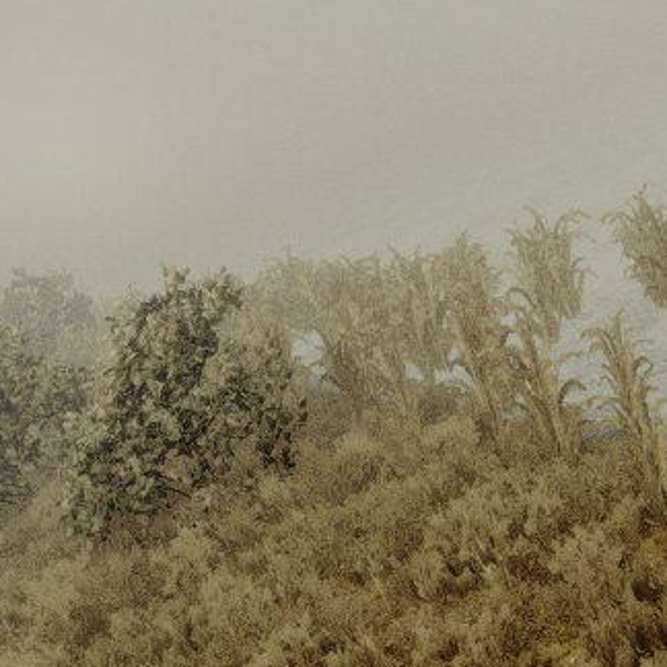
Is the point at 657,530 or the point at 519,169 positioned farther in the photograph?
the point at 519,169

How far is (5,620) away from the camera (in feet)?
22.7

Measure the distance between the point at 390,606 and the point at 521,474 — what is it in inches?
60.4

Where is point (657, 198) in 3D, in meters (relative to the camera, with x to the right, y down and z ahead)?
(7.99, -3.39, 16.16)

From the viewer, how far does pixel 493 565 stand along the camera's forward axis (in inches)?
204

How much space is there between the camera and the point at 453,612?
15.7 feet

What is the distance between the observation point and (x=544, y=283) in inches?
365

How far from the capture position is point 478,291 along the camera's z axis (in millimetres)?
7743

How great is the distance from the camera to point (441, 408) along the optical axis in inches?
338

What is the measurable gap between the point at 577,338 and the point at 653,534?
4884 millimetres

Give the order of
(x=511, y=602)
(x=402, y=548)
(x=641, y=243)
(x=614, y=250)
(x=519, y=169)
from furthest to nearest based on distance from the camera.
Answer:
(x=519, y=169)
(x=614, y=250)
(x=641, y=243)
(x=402, y=548)
(x=511, y=602)

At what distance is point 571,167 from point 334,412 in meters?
20.4

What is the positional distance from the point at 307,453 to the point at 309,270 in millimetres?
6034

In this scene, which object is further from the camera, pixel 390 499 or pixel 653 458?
pixel 390 499

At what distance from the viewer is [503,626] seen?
181 inches

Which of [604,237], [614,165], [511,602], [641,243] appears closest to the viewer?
[511,602]

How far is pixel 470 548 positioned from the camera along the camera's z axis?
5.55 metres

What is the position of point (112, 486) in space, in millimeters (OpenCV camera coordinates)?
(-2474, 1671, 7512)

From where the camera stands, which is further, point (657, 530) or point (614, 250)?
point (614, 250)

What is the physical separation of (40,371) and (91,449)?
2.93 m

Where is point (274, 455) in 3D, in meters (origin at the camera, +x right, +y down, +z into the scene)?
(-0.66, 1.32, 7.47)
